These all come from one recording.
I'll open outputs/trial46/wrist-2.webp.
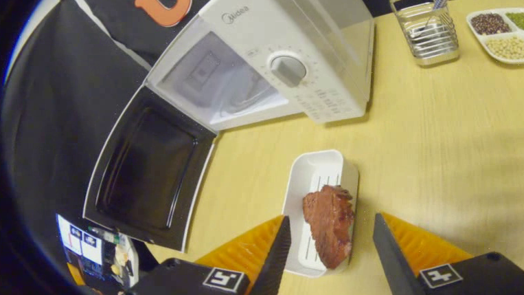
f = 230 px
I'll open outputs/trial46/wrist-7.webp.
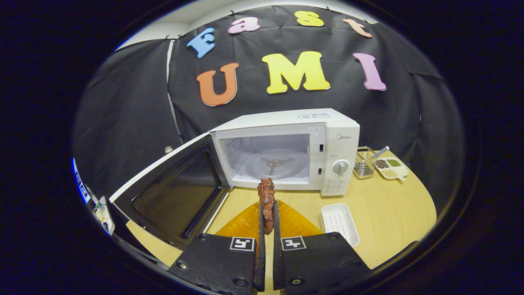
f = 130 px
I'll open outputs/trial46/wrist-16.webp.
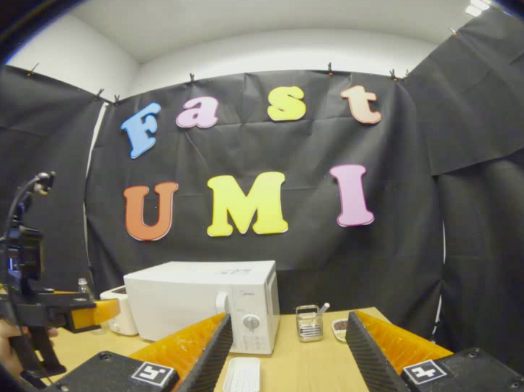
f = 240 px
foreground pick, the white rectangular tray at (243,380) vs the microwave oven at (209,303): the white rectangular tray
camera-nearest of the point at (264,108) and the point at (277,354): the point at (277,354)
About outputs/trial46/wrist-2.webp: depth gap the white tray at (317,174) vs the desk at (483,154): 137 mm
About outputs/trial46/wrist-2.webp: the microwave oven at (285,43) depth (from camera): 194 mm
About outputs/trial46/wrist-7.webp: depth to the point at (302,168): 471 mm
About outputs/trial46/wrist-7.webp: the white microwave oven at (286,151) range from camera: 630 mm
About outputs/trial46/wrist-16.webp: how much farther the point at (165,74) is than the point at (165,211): 426 mm
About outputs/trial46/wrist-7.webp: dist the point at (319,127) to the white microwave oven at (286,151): 336 mm
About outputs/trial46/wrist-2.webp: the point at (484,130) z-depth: 144 mm
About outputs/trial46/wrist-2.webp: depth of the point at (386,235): 104 mm
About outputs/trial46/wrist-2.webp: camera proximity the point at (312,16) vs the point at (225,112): the point at (312,16)
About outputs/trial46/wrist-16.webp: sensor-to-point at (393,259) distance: 861 mm
